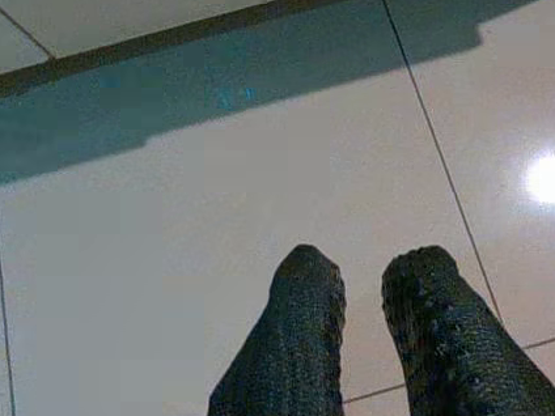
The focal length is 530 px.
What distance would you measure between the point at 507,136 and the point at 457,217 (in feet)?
0.412

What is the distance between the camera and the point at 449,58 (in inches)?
26.31

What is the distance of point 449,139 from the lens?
0.644m

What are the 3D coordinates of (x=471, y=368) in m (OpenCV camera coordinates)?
(0.024, 0.020, 0.065)

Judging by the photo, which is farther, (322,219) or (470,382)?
(322,219)

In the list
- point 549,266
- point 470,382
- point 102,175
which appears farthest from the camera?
point 102,175

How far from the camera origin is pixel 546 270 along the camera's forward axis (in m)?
0.590

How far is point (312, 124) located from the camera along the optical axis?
2.203ft

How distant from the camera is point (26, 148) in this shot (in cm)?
72.6

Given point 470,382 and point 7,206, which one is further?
point 7,206

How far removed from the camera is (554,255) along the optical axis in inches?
23.30

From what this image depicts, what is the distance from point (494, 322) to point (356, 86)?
0.631 metres

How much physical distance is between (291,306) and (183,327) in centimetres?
58.4

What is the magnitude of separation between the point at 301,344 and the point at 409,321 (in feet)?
0.084

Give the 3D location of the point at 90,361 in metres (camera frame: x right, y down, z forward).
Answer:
(-0.214, 0.178, 0.647)

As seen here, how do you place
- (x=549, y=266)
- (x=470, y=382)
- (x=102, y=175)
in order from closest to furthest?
1. (x=470, y=382)
2. (x=549, y=266)
3. (x=102, y=175)

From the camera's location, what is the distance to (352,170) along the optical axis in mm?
649

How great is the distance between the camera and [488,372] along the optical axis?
63mm

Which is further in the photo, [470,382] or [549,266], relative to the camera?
[549,266]

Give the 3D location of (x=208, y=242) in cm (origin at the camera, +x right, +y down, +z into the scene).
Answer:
(-8.1, 4.2, 65.4)

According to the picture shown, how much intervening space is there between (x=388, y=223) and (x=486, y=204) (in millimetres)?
122

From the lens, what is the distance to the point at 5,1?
538 millimetres

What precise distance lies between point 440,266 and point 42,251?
679 mm
